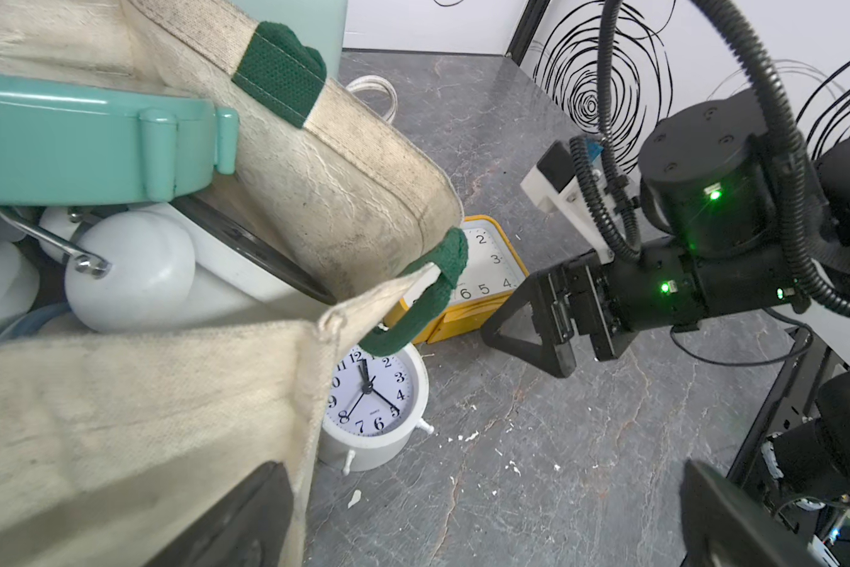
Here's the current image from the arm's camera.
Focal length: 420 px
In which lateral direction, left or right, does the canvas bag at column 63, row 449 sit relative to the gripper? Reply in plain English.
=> Left, no doubt.
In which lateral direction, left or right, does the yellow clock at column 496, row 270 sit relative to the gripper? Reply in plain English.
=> Right, no doubt.
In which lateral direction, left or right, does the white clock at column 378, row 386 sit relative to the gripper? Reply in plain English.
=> Left, no doubt.
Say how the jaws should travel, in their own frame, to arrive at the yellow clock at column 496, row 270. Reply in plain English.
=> You'd move 11 mm right, 134 mm down and 304 mm forward.
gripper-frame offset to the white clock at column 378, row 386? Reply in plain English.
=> Measured from the fingertips in the end effector's frame, the white clock at column 378, row 386 lies 78 mm left, 142 mm down and 167 mm forward.
